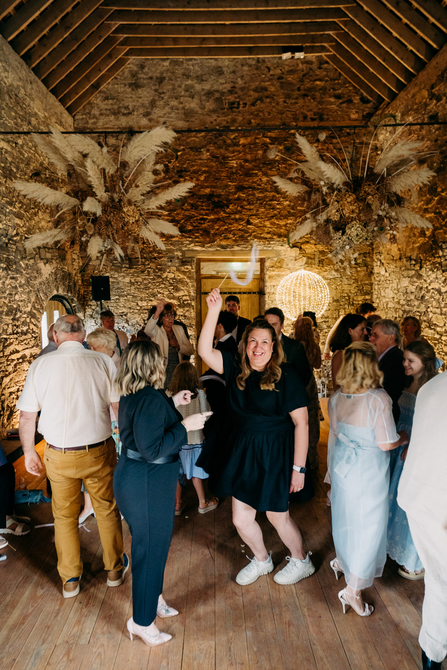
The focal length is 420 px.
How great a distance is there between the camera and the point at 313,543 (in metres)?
3.08

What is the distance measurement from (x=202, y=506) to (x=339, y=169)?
11.3 ft

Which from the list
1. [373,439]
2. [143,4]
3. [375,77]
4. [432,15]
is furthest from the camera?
[375,77]

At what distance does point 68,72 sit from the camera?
6691mm

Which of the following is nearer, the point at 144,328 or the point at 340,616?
the point at 340,616

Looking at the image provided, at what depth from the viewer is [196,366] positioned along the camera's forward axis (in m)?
8.09

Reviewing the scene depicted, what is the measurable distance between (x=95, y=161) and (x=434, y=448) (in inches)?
135

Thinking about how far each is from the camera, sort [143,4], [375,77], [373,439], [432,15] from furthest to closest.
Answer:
[375,77]
[143,4]
[432,15]
[373,439]

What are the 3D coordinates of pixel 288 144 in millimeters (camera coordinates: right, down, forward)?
(1167, -3420, 7566)

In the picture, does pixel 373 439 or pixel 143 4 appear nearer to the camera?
pixel 373 439

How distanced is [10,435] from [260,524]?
334cm

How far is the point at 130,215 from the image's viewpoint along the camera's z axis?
3.98 m

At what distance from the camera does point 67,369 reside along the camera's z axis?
2451 millimetres

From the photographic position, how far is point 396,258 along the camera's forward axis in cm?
679

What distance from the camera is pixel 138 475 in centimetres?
202

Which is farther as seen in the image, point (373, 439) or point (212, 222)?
point (212, 222)

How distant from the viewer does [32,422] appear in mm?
2529

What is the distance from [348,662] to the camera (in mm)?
2047

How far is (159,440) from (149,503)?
33cm

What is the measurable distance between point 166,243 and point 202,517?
5496mm

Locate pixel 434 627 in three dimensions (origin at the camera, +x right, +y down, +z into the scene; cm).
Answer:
(91, 126, 182)

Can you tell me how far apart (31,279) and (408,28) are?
242 inches

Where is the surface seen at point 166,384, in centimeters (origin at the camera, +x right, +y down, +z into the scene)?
(-68, 59, 506)
